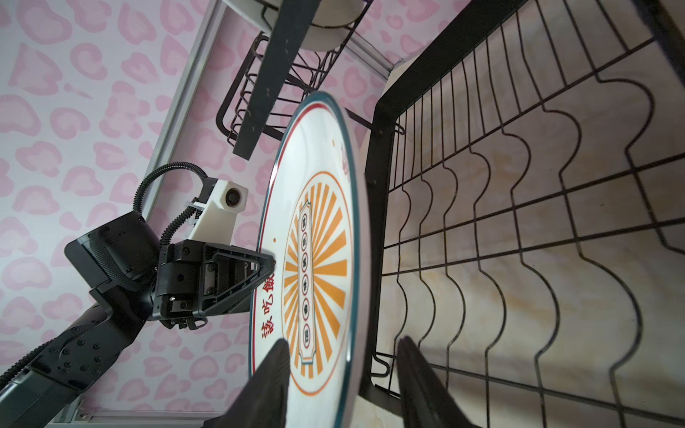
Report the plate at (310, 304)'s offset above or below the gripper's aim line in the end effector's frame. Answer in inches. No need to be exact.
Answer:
1 inch down
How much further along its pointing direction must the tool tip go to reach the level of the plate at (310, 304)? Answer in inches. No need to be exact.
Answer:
2 inches
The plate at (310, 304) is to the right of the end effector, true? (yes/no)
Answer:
No
